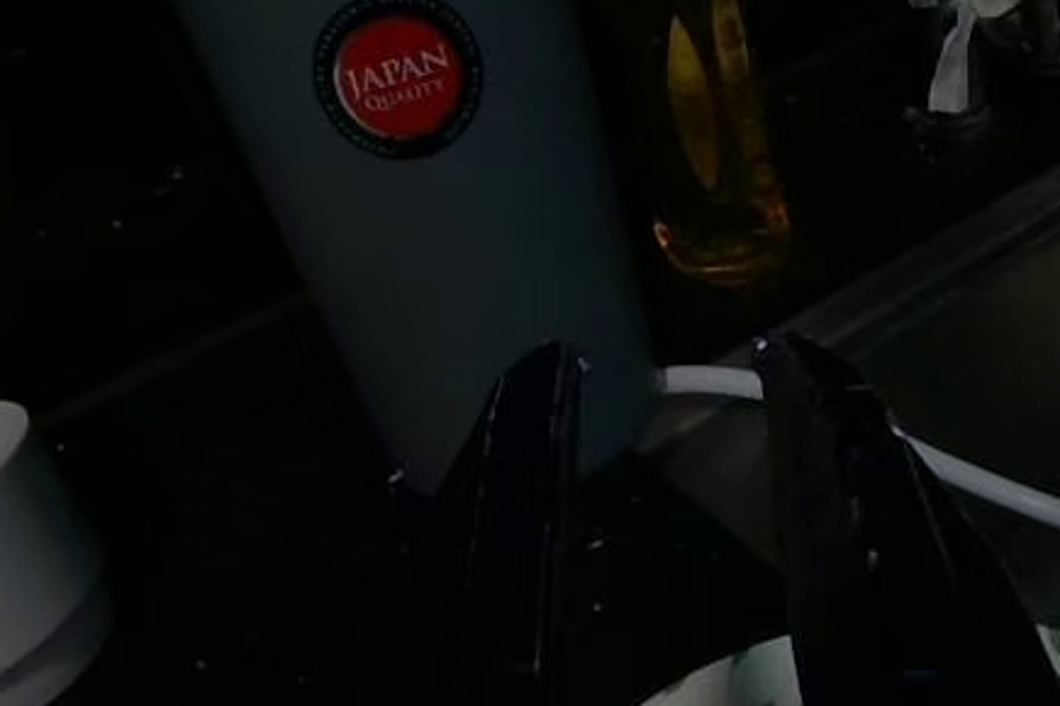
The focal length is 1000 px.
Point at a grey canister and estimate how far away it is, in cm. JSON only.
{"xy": [386, 96], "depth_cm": 26.8}
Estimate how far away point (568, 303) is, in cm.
31.7
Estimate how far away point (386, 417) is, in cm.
33.5
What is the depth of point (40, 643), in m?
0.30
